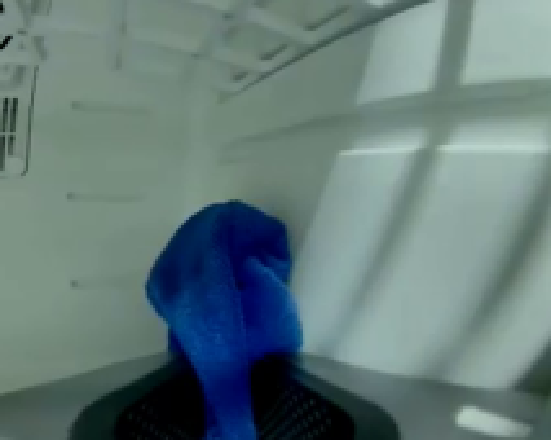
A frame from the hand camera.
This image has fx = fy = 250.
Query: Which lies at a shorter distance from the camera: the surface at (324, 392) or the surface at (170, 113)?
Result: the surface at (324, 392)
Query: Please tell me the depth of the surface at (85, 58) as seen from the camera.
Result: about 0.113 meters
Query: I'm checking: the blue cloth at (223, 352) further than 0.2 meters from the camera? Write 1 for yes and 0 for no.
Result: 0
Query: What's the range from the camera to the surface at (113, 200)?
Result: about 0.140 meters
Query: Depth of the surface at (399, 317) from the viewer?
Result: about 0.065 meters
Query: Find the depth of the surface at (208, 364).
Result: about 0.081 meters
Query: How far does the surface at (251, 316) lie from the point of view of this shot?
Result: about 0.093 meters
